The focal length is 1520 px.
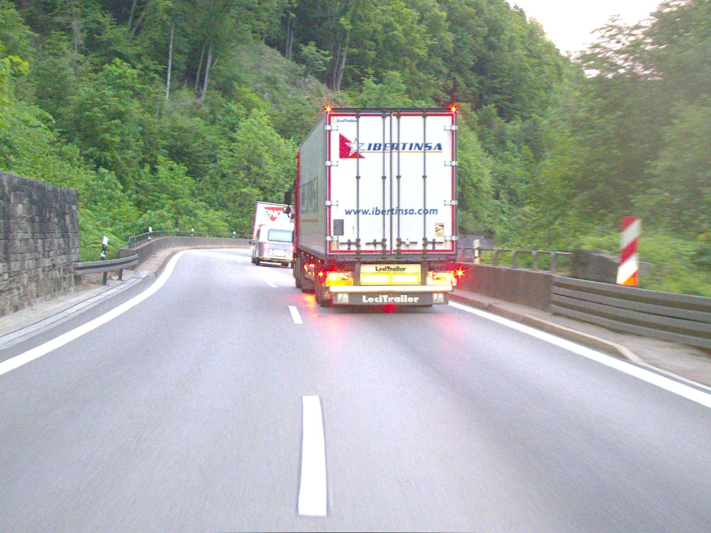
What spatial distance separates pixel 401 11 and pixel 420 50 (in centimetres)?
79

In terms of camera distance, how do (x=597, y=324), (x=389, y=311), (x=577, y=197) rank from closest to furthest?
1. (x=597, y=324)
2. (x=389, y=311)
3. (x=577, y=197)

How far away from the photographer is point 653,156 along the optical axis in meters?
42.4

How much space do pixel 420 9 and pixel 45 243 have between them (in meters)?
8.71

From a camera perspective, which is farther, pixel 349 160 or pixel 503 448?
pixel 349 160

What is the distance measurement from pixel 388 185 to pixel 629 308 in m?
7.23

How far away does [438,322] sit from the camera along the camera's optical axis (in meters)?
27.2

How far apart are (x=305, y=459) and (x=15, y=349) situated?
11.0 metres

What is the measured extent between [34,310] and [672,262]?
39.2 ft

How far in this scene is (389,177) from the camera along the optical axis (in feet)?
92.6

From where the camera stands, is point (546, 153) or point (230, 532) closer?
point (230, 532)

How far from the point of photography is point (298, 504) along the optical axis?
887 centimetres

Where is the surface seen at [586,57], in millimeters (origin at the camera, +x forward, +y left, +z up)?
(42713, -6465, 5829)

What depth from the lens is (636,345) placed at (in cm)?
2017

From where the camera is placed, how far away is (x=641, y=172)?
46014 mm

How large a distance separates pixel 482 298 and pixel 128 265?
43.3ft

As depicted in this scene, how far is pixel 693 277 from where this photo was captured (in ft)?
76.4

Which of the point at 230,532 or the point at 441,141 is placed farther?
the point at 441,141

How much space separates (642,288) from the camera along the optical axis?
73.1ft

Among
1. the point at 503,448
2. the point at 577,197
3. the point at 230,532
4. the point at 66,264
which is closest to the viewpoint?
the point at 230,532

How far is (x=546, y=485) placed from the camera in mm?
9698

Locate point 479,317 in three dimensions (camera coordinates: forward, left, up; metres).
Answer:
(28.43, -2.31, -0.95)

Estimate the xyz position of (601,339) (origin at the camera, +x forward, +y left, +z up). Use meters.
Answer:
(21.23, -3.43, -1.01)
